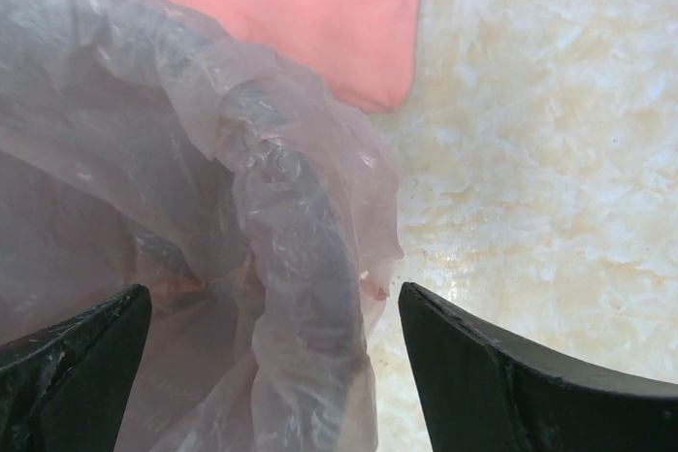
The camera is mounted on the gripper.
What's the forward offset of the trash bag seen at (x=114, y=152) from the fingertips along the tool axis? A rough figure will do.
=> Along the gripper's pointing direction, the trash bag lies ahead of the fingertips by 129 mm.
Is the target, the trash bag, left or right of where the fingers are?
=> Relative to the gripper, the trash bag is on the left.
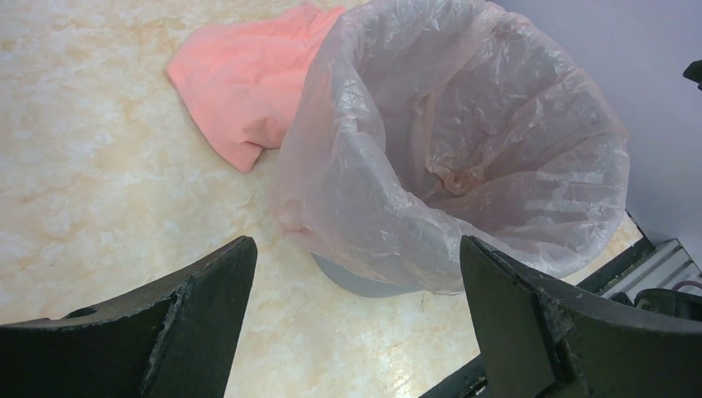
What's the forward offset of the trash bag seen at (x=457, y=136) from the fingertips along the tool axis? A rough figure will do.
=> Along the gripper's pointing direction, the trash bag lies ahead of the fingertips by 251 mm.
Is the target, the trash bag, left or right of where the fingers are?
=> Relative to the gripper, the trash bag is on the right.
